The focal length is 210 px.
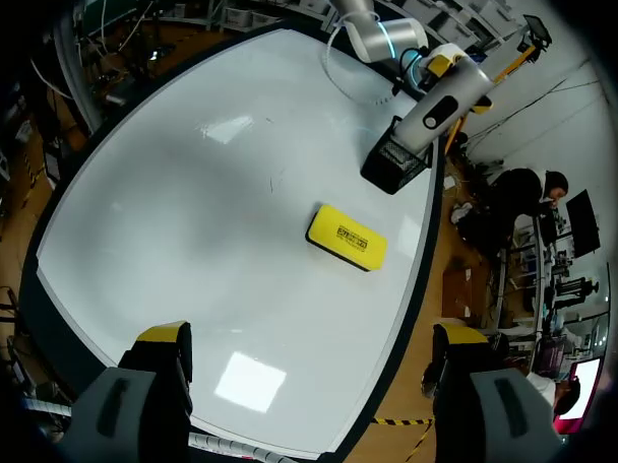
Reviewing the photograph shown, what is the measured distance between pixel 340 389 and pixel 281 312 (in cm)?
14.3

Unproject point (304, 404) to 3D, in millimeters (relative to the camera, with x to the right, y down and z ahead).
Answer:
(-7, 229, 215)

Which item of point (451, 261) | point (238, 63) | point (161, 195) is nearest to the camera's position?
point (161, 195)

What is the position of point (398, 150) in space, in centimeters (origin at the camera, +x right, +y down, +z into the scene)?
(12.5, -11.4, 26.6)

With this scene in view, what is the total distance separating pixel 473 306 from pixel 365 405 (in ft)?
4.667

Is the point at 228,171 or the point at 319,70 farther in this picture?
the point at 319,70

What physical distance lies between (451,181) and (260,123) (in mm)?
2042

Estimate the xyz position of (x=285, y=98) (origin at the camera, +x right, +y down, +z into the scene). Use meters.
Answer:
(-0.045, -0.247, 0.343)

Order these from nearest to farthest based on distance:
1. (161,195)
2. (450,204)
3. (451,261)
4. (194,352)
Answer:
(194,352) < (161,195) < (451,261) < (450,204)

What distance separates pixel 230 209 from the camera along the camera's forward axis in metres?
0.260

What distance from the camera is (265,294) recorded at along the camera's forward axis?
0.805 ft

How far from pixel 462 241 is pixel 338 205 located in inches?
73.43

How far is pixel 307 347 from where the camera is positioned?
24.1 cm

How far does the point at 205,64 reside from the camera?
1.040 feet

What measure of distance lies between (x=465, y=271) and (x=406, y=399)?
3.235 ft

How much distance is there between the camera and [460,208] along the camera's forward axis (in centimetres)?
158.9

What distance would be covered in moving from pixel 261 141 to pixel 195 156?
10.2cm

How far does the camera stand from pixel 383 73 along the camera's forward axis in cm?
51.1

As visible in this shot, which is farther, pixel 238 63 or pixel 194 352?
pixel 238 63

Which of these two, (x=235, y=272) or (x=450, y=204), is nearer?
(x=235, y=272)

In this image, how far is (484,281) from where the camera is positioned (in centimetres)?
122.9

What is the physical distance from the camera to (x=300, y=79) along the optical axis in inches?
14.78

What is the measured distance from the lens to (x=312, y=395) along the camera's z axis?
0.731 feet
